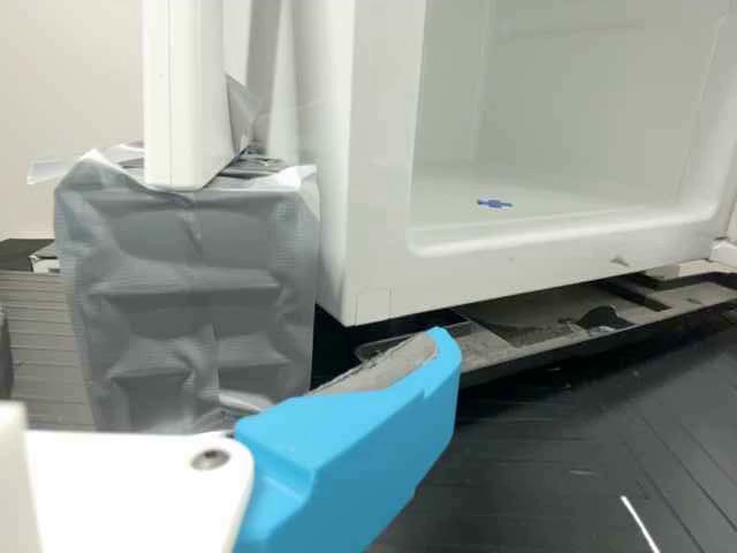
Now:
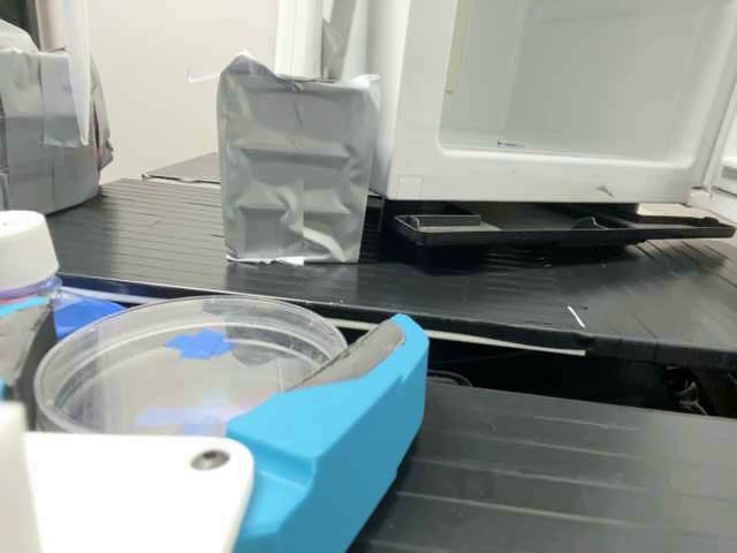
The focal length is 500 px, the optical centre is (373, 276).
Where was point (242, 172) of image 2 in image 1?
[111, 328]
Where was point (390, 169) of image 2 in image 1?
[344, 287]
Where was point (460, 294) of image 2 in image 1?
[462, 488]
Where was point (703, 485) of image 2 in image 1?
out of view
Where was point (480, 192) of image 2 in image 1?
[469, 294]
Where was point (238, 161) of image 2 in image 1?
[103, 314]
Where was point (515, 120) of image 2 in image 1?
[485, 149]
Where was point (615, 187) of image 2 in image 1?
[631, 255]
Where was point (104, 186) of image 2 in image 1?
out of view
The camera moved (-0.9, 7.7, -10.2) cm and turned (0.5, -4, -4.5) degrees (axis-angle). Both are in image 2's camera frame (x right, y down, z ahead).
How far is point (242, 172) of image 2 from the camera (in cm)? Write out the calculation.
Match in image 1: (111, 328)
Lens distortion: small
With the camera's turn undone = (111, 328) rotated by (-0.5, 4, 4.5) degrees = (150, 312)
Disparity in y = 312 - 172 = 140 px
Pixels from centre = 312 - 276 = 36 px
Depth = (focal length * move down - pixels from centre * move ahead) / disparity = (500 * 7.7 - 36 * (-10.2)) / 140 = (3850 - (-367.2)) / 140 = 4217.2 / 140 = 30.1 cm
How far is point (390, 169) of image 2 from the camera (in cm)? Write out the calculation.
Match in image 1: (344, 287)
Lens distortion: small
With the camera's turn undone = (344, 287) rotated by (-0.5, 4, 4.5) degrees = (378, 290)
Disparity in y = 290 - 169 = 121 px
Pixels from centre = 290 - 276 = 14 px
Depth = (focal length * move down - pixels from centre * move ahead) / disparity = (500 * 7.7 - 14 * (-10.2)) / 121 = (3850 - (-142.8)) / 121 = 3992.8 / 121 = 33.0 cm
